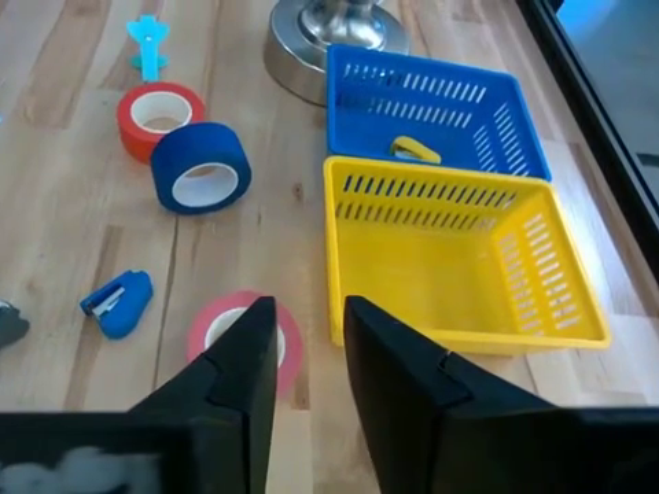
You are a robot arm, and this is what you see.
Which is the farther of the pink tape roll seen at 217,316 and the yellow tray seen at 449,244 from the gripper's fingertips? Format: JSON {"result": "yellow tray"}
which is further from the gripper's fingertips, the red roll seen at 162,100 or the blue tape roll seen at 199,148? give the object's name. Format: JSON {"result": "red roll"}
